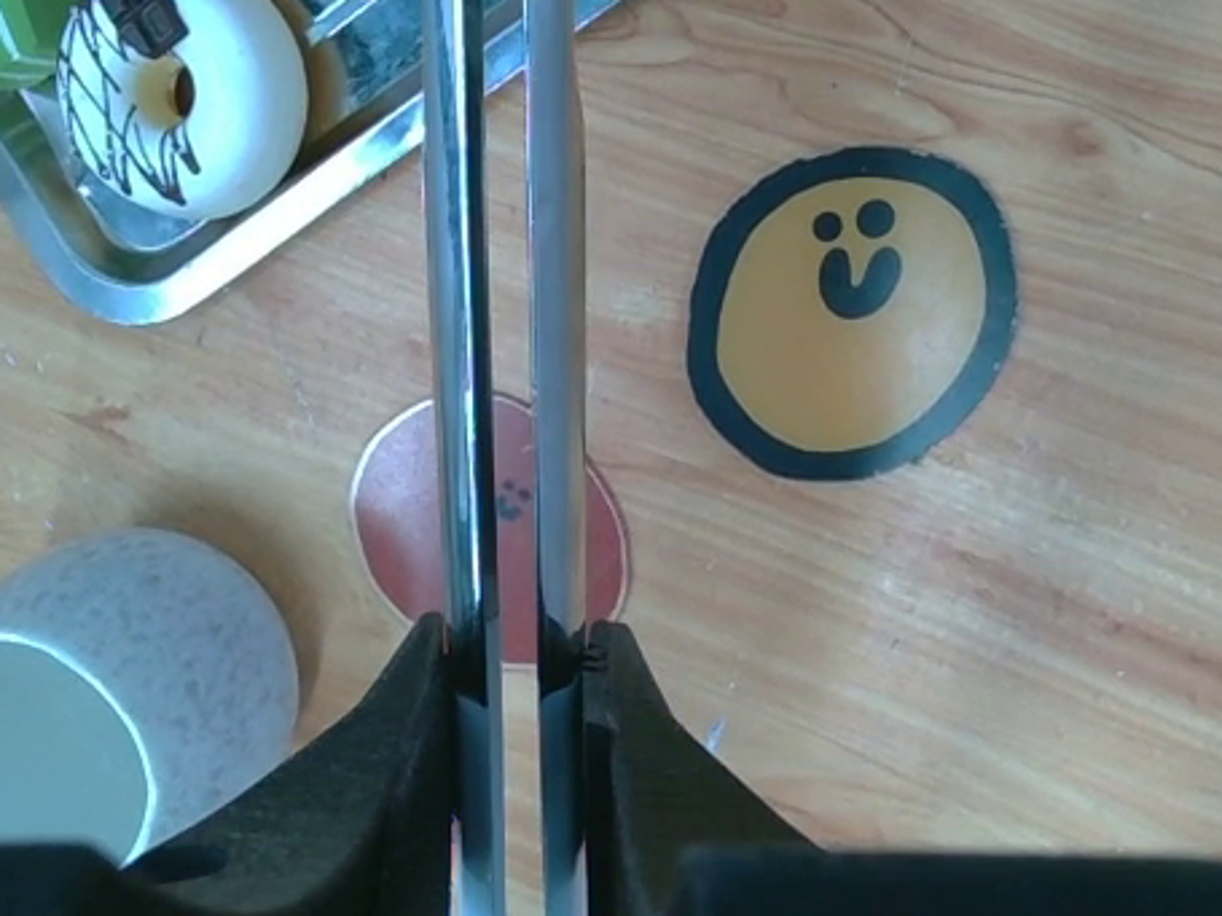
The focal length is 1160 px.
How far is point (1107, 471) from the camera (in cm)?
30.2
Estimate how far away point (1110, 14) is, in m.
0.274
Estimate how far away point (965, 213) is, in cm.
29.2
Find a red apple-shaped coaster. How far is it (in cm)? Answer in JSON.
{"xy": [396, 479], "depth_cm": 34.9}
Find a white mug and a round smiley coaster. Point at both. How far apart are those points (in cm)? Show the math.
White mug: pixel (95, 707), depth ≈ 29.1 cm
Round smiley coaster: pixel (855, 286), depth ≈ 30.3 cm
Gap across the image ≈ 22.3 cm
Depth gap = 30.3 − 29.1 = 1.2 cm
Distance = √(gap across the image² + depth gap²) = √(22.3² + 1.2²) = 22.3 cm
